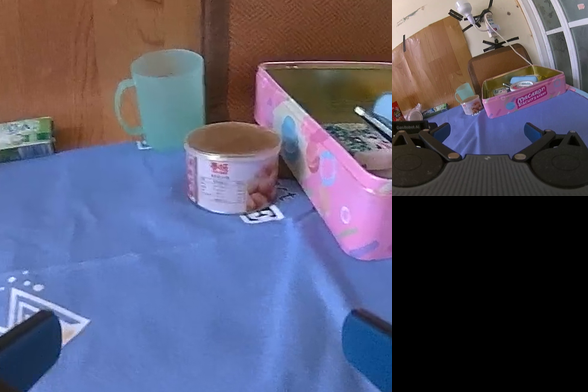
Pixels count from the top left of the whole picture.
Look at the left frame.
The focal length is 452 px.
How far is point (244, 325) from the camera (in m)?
0.286
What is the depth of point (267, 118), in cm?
51.0
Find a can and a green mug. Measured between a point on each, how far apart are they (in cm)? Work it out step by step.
Can: at (233, 174), depth ~ 37.8 cm
Green mug: at (164, 96), depth ~ 48.2 cm
Offset across the image ~ 11.8 cm
Depth offset = 48.2 - 37.8 = 10.4 cm
Distance = sqrt(offset across the image**2 + depth offset**2) = sqrt(11.8**2 + 10.4**2) = 15.7 cm
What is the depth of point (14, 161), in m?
0.499
